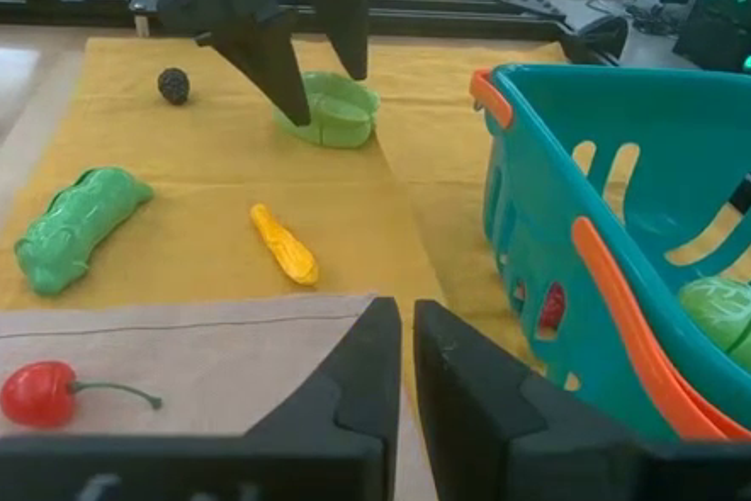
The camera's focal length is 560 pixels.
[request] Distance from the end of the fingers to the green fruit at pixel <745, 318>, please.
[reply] 196 mm
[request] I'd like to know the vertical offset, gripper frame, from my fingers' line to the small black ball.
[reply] up 23 mm
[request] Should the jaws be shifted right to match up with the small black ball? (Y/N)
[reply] N
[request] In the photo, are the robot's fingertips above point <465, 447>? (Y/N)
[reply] Y
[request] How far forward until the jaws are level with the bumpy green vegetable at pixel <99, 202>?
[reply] 171 mm
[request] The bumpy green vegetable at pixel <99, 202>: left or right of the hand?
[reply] left
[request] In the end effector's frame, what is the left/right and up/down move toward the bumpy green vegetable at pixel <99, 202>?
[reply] left 138 mm and down 22 mm
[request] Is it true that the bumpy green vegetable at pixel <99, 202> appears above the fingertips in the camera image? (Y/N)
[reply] Y
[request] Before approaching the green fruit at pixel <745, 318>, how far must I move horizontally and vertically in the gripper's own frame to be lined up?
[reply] right 154 mm and down 54 mm
